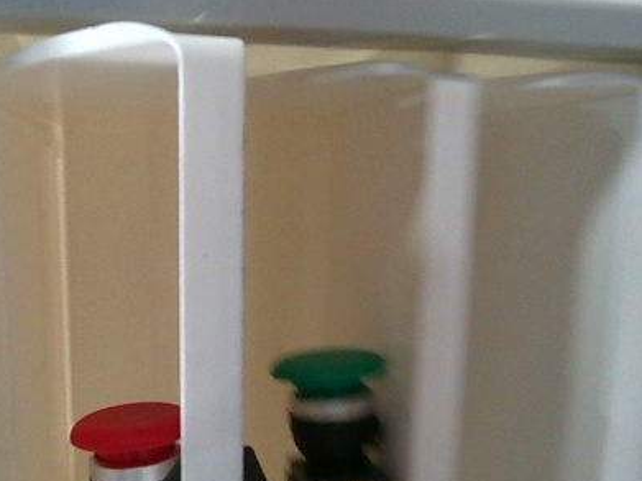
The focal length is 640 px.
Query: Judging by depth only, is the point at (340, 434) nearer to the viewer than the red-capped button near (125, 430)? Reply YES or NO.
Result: NO.
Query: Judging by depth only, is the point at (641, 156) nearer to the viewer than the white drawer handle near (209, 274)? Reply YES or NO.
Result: NO.
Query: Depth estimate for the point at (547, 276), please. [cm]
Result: Roughly 23.0 cm.
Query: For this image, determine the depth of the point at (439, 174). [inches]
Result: Roughly 6.8 in.
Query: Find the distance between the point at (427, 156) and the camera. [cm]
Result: Roughly 17.3 cm.
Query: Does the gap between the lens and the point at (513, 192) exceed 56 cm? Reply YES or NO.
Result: NO.
